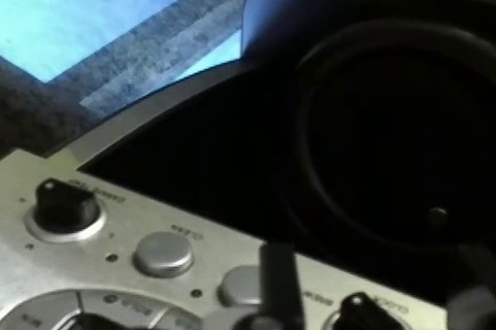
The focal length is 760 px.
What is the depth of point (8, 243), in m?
0.190
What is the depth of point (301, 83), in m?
0.378
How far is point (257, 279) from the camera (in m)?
0.179
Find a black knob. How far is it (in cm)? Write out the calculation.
Pixel: (68, 210)
Edge pixels: (35, 201), (97, 219)
Size in pixels = √((97 - 35)² + (219 - 201)²) = 65 px
Actual size ≈ 1.7 cm
Depth = focal length · actual size / size in pixels = 760 · 1.7 / 65 = 19.9 cm
